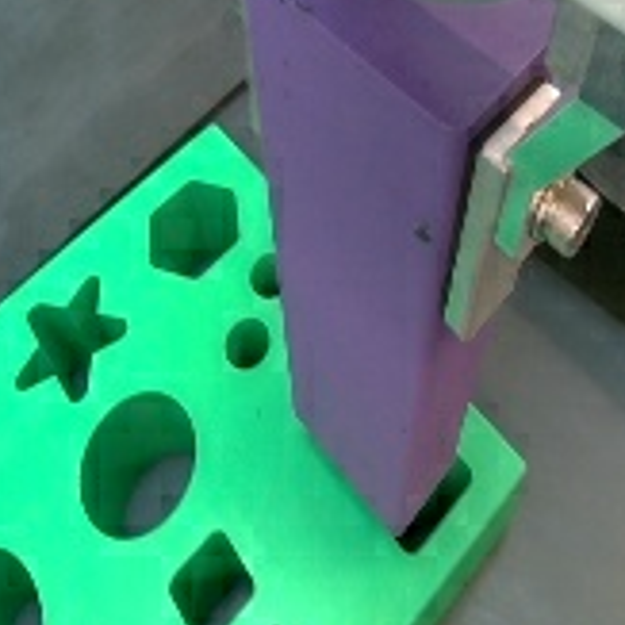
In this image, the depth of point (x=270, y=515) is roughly 0.249 m.
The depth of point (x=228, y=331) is 0.292 m.
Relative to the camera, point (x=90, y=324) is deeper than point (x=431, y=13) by 0.213 m.
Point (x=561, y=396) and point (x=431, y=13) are 0.234 m apart.
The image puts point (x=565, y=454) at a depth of 0.294 m.
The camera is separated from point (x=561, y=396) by 0.308 m.
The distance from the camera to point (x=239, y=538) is 0.246 m.
